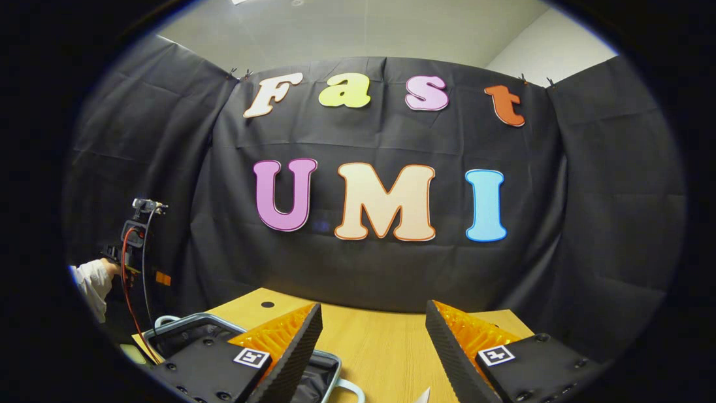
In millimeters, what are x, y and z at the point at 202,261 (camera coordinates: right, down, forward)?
(-886, 358, 896)

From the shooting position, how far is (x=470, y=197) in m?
0.755

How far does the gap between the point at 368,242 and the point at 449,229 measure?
32.3 centimetres

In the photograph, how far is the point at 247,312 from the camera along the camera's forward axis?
62.9 cm

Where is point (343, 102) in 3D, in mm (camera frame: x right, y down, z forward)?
(-74, -529, 889)

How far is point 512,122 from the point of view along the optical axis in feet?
2.481

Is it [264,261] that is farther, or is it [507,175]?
[264,261]

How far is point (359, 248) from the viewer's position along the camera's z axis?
788mm

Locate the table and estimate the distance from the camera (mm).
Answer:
(381,345), 504 mm

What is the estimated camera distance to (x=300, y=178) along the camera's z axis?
2.735ft

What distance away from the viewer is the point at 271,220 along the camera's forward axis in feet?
2.771

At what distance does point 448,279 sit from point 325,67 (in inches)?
52.91

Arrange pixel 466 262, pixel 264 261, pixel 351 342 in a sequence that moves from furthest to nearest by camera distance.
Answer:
pixel 264 261 > pixel 466 262 > pixel 351 342

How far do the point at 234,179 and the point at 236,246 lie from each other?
36.3 cm

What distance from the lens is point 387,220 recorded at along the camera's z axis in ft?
2.566

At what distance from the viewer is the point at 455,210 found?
75.7 cm

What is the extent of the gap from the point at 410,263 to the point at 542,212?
0.680 metres

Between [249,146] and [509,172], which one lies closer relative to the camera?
[509,172]

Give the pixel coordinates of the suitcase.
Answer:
(313, 390)
